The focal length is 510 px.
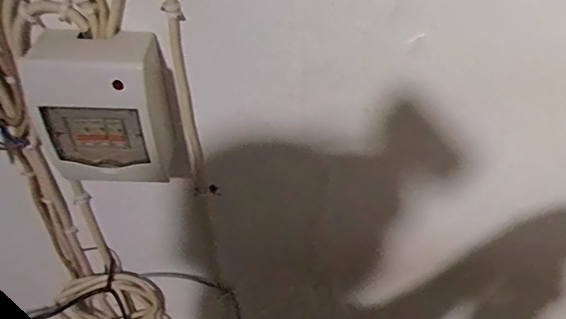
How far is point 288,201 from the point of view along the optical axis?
75.4 cm

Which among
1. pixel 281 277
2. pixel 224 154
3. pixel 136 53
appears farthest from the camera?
pixel 281 277

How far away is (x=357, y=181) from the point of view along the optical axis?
2.390 ft

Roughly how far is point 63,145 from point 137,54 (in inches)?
5.91

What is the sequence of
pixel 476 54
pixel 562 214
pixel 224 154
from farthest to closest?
pixel 562 214 > pixel 224 154 > pixel 476 54

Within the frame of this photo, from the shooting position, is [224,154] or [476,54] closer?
[476,54]

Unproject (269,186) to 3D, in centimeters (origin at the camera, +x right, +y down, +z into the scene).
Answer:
(-2.0, 3.9, 72.6)

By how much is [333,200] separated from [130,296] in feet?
1.42

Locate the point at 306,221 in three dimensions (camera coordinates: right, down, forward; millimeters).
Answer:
(37, 97, 790)

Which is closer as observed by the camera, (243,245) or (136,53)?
(136,53)

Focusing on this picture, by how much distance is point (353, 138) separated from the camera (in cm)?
66.1

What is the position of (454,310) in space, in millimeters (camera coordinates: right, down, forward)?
(326, 285, 967)

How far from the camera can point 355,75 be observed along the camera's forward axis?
596 mm

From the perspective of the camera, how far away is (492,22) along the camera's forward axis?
0.54 meters

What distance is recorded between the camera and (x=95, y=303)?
3.028ft

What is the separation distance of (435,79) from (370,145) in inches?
4.95

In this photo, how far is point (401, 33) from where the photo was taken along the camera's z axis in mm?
557

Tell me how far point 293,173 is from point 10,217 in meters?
0.42

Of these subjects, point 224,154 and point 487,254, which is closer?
point 224,154

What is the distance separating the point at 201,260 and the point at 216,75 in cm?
37.8

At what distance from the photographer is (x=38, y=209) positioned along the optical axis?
0.75 meters

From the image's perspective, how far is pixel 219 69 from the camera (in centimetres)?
59.3

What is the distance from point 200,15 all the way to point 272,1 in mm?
78
